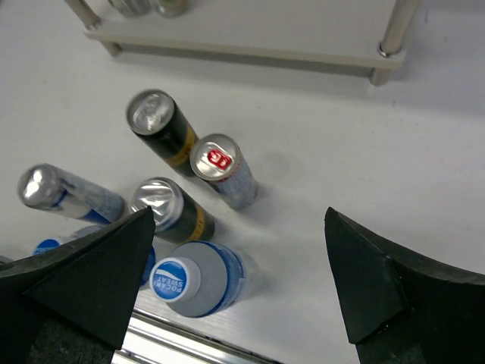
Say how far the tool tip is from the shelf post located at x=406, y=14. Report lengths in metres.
0.314 metres.
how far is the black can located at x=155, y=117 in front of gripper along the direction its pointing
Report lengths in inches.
6.6 inches.
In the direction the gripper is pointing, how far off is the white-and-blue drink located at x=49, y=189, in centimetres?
11.5 centimetres.
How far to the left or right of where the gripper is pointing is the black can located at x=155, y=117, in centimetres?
9.4 centimetres left.
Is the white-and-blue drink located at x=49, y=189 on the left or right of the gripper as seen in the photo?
Left.
